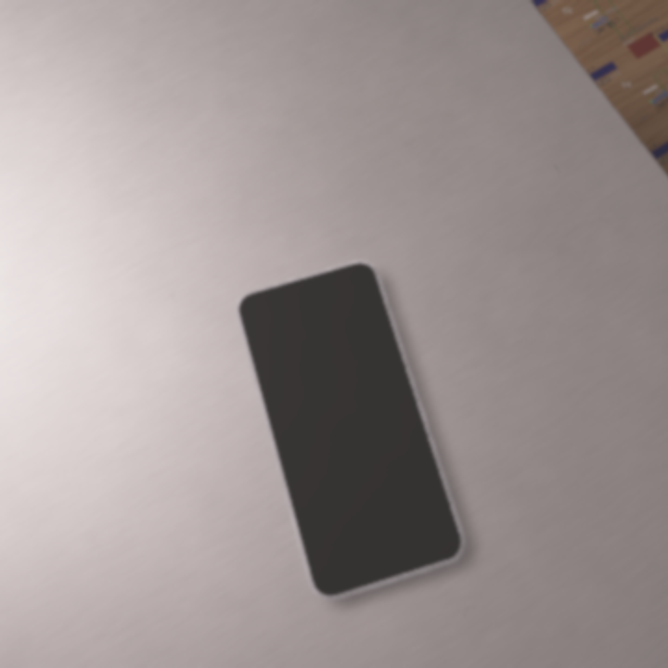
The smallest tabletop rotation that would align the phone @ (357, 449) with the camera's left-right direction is 74°.
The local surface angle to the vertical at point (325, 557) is 90°.
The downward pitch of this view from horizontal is 74°.
